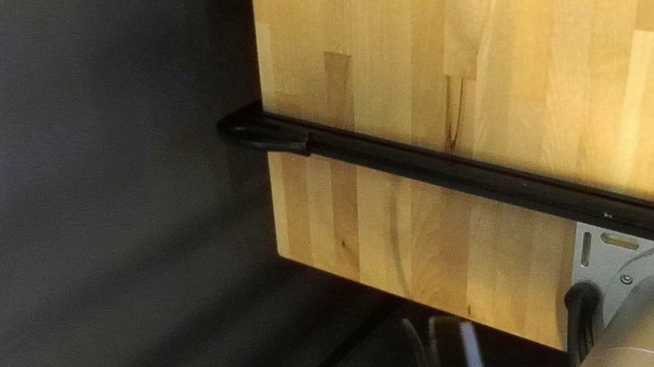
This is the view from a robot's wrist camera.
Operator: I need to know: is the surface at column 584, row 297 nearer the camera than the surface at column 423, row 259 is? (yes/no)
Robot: yes
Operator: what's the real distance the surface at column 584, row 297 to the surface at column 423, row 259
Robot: around 0.160 m
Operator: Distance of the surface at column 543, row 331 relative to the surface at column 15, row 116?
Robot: around 0.492 m
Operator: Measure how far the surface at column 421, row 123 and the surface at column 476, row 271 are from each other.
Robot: around 0.140 m
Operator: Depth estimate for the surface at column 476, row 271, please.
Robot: around 0.699 m
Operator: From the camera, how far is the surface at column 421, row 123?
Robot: around 0.674 m
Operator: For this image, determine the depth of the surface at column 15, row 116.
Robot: around 0.724 m
